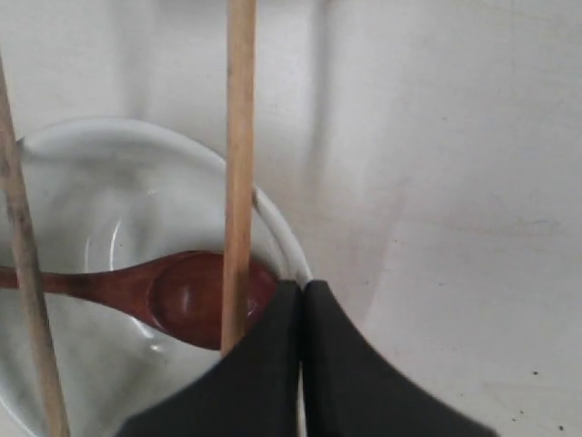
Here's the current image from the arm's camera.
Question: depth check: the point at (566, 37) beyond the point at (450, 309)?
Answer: No.

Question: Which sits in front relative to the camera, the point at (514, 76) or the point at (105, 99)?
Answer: The point at (514, 76).

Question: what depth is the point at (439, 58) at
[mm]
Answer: 159 millimeters.

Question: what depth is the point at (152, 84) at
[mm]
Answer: 183 millimeters.

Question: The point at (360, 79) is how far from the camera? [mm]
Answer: 166 millimeters.

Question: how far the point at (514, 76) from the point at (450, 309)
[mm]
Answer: 88 millimeters.

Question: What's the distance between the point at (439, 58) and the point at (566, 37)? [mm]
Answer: 40 millimeters.

